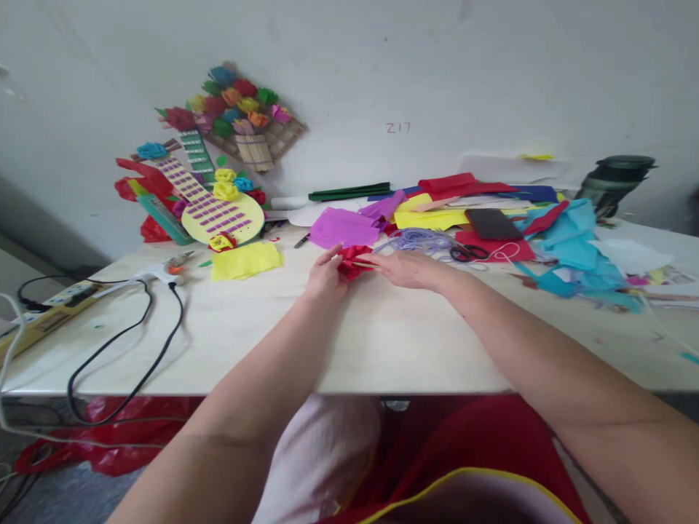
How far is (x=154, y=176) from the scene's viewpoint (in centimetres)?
56.6

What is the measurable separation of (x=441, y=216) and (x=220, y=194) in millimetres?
540

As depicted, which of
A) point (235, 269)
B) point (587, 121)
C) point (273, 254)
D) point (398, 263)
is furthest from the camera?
point (587, 121)

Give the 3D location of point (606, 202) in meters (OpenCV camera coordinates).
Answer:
(0.533, -0.165, 0.465)

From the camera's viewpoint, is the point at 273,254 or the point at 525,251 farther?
the point at 273,254

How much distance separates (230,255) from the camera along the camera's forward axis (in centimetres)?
50.7

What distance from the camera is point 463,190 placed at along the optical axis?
0.603m

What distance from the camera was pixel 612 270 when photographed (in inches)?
13.45

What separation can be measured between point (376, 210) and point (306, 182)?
1.064ft

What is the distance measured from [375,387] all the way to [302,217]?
0.554 meters

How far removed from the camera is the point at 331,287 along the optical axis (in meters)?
0.334

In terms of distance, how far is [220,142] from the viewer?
2.093 feet

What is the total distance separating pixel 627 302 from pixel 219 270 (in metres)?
0.670

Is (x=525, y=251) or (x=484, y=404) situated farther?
(x=525, y=251)

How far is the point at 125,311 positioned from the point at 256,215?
361 millimetres

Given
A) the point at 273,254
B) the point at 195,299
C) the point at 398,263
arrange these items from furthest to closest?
the point at 273,254 > the point at 195,299 > the point at 398,263

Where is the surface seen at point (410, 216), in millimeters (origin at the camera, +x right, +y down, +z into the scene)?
(150, -150, 557)

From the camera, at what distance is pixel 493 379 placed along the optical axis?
0.809 feet

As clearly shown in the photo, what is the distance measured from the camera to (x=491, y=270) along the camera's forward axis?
40.4 centimetres

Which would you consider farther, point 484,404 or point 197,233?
point 197,233

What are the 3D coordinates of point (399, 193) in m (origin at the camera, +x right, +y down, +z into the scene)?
(0.129, -0.236, 0.587)

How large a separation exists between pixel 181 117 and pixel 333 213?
18.37 inches

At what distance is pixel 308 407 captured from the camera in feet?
0.945
